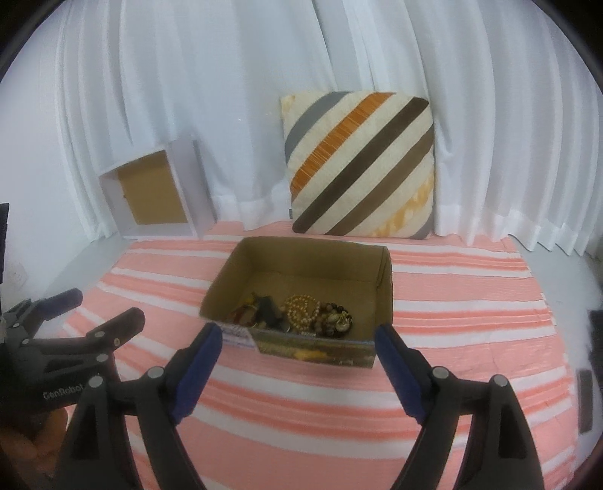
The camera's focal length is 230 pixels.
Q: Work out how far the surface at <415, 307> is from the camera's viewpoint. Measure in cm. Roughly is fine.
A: Approx. 39 centimeters.
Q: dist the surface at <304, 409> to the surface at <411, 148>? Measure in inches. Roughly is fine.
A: Approx. 22 inches.
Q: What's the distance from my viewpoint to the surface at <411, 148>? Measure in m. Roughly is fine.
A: Approx. 0.45 meters.
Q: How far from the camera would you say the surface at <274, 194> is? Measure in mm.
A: Approx. 641 millimeters.
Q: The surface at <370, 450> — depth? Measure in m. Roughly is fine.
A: Approx. 0.22 meters.
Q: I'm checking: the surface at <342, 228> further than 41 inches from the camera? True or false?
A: False.
